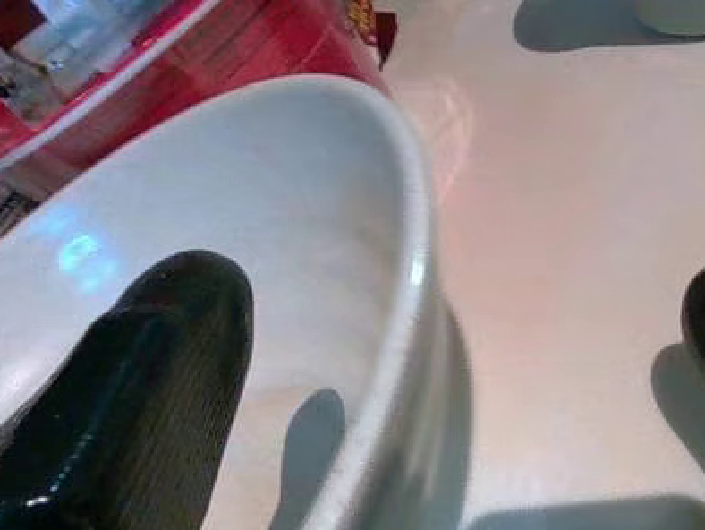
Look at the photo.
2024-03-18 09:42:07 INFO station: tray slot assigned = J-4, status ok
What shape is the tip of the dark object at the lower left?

Its tip is rounded.

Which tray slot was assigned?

Slot J-4

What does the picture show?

A close view of a white bowl on a pale surface, with a dark, round-tipped object over it and a red and clear item behind it.

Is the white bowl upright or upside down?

The white bowl is upright, with its open side facing up.

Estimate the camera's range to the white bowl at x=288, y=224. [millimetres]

168

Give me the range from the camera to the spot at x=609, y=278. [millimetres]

151

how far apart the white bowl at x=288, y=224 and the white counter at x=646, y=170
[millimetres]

86

